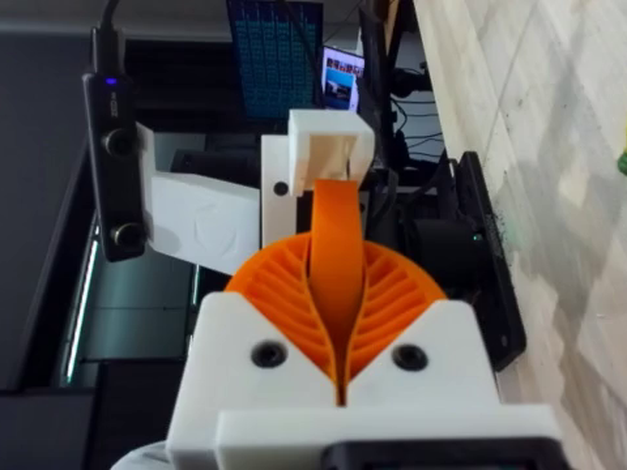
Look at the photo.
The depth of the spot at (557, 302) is 31 cm.
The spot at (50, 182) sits 281 cm from the camera.
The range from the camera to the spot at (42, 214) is 269 cm.
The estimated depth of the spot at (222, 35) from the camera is 344 cm.
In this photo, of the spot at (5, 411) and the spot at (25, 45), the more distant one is the spot at (25, 45).
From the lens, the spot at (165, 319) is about 310 cm away.
